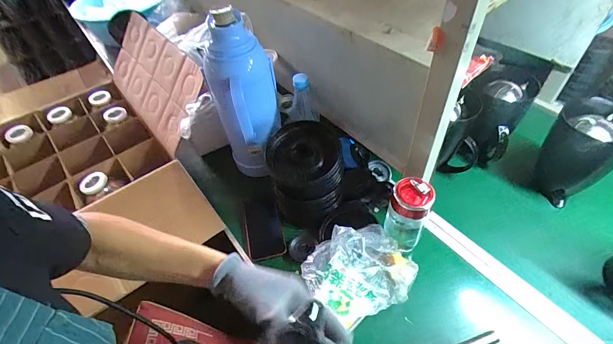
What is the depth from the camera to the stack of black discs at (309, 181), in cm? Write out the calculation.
Edges: (304, 120), (304, 228)
True span across the line of sight ≈ 21.8 cm
Span in pixels = 228 − 120 = 108 px
Focal length ≈ 330 px
Distance from the camera = focal length × true span / span in pixels = 330 × 21.8 / 108 = 66.6 cm
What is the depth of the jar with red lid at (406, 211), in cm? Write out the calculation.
Edges: (429, 183), (401, 252)
True span across the line of sight ≈ 13.5 cm
Span in pixels = √((429 − 401)² + (252 − 183)²) = 74 px
Distance from the camera = focal length × true span / span in pixels = 330 × 13.5 / 74 = 60.2 cm
